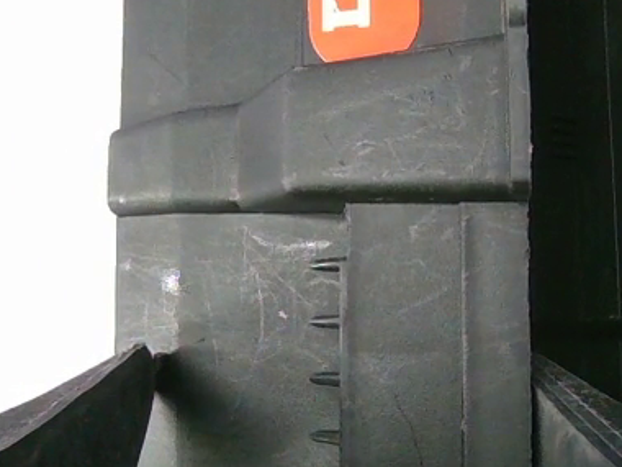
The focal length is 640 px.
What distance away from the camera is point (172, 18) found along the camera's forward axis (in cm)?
18.2

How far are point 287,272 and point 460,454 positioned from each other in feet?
0.187

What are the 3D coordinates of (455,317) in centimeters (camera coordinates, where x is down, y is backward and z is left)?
(1.7, -12.6, -2.9)

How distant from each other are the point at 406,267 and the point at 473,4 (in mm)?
61

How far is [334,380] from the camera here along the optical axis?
13.9cm

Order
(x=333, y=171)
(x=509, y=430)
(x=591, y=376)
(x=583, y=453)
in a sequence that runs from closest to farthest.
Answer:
(x=583, y=453), (x=509, y=430), (x=333, y=171), (x=591, y=376)

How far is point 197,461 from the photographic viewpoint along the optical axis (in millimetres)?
148

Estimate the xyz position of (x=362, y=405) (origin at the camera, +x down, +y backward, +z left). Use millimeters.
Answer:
(35, -127, -10)

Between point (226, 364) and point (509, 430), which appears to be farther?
point (226, 364)

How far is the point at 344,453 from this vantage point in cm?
12.7

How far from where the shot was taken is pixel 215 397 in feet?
0.491

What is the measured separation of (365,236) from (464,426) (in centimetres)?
4.3

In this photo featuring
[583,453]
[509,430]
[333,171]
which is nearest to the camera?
[583,453]

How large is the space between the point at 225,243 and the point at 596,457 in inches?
3.83

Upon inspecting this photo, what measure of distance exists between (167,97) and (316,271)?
0.216 feet

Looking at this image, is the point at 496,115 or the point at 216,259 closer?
the point at 496,115

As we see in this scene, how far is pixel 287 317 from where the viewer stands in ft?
0.486

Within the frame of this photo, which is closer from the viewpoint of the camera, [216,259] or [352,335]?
[352,335]

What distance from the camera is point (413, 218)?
13.3 centimetres

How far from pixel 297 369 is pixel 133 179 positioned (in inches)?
2.57

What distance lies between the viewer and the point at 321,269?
147 mm

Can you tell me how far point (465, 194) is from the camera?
129 mm

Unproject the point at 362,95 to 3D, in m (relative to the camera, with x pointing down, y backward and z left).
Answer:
(-0.030, -0.141, -0.011)
